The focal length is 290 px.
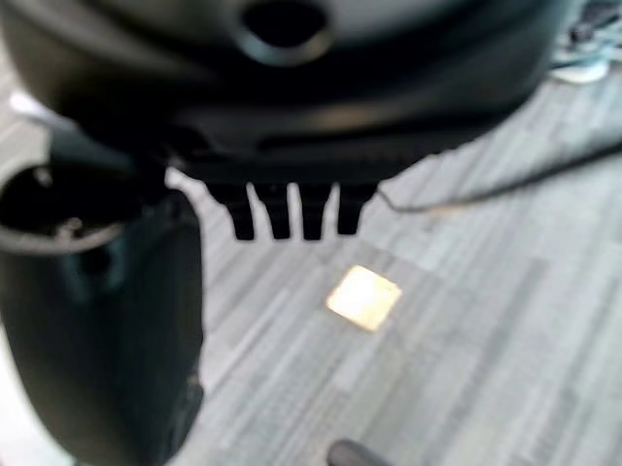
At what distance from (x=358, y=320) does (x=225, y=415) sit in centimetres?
32.2

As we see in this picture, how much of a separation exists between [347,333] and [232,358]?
9.95 inches

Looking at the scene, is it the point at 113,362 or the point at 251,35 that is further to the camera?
the point at 113,362

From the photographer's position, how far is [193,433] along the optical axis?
1.874 feet

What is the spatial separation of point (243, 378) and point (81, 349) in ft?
1.96

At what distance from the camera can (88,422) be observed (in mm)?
80

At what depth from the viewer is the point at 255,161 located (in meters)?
0.07

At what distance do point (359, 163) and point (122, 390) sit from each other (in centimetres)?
8.8

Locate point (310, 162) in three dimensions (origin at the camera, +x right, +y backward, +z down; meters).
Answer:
(0.000, -0.071, -0.019)

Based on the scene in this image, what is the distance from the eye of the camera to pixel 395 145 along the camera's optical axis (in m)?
0.06

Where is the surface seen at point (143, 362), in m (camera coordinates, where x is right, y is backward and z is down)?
(-0.048, -0.085, 0.035)

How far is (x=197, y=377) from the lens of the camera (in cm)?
11.9

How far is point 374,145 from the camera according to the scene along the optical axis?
6.3 cm

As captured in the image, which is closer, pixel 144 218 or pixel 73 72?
pixel 73 72

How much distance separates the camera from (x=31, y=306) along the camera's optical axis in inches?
2.62

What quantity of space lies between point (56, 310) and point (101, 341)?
0.041 ft

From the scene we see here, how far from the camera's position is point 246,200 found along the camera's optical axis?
0.11 meters

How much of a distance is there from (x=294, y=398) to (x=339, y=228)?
526 mm

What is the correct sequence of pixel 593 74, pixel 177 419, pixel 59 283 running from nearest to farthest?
pixel 59 283 → pixel 177 419 → pixel 593 74

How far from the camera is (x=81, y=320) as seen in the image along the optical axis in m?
0.07

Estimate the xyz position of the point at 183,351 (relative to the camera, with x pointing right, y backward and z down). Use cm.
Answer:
(-4.4, -10.1, 3.8)

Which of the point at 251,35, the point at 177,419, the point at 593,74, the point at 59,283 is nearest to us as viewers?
the point at 251,35

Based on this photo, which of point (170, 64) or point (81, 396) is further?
point (81, 396)
